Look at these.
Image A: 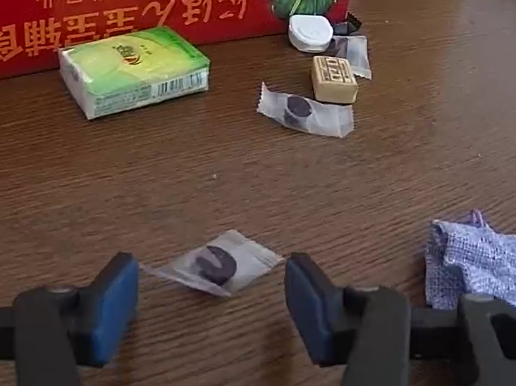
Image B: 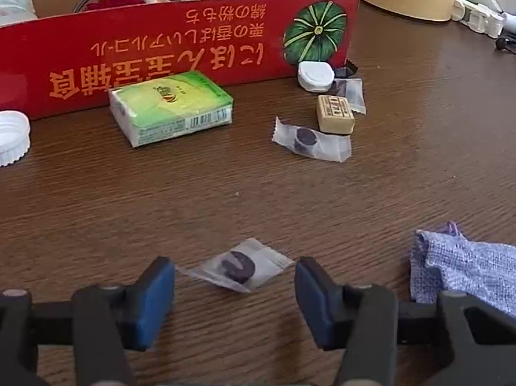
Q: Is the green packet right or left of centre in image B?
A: Left
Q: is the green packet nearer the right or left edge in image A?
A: Left
